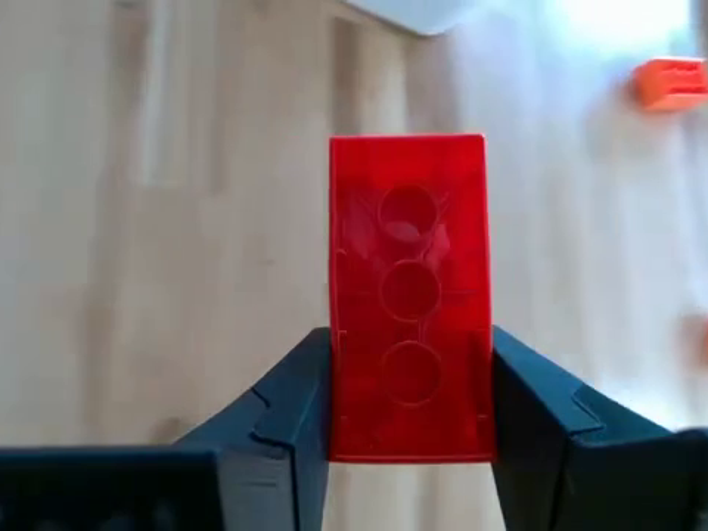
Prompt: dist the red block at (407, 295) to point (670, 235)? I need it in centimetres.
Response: ~34.8 centimetres

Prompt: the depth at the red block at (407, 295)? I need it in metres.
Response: ~0.093 metres

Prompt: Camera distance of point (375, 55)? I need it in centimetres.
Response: ~26.9 centimetres

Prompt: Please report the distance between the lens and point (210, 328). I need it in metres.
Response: ~0.200 metres

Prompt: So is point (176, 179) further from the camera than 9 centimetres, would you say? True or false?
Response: true

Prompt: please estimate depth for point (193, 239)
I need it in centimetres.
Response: ~20.4 centimetres

